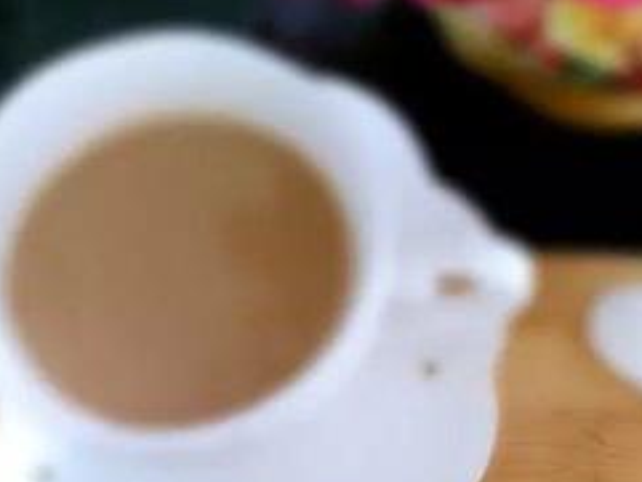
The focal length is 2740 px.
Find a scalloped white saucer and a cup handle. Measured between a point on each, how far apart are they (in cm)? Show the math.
Scalloped white saucer: at (251, 462), depth ≈ 53.3 cm
Cup handle: at (459, 254), depth ≈ 62.0 cm
Difference across the image ≈ 6.4 cm
Depth difference = 62.0 - 53.3 = 8.7 cm
Distance = √(difference across the image² + depth difference²) = √(6.4² + 8.7²) = 10.8 cm
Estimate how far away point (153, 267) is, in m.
0.60
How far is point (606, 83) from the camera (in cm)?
62.9
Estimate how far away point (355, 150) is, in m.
0.64
